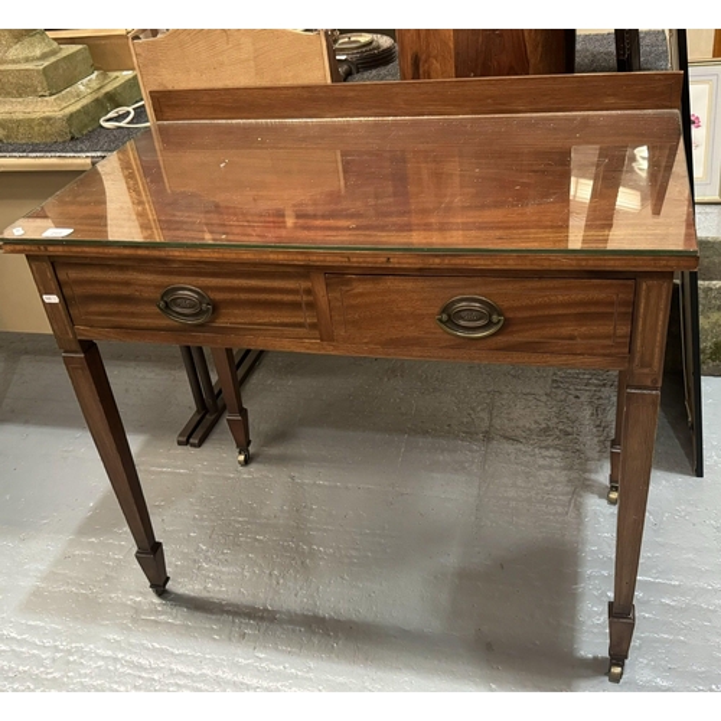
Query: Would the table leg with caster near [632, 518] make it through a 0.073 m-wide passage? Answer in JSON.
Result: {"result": true}
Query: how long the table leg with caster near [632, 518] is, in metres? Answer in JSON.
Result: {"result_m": 0.48}
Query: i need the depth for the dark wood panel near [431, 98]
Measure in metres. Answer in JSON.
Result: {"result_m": 2.21}
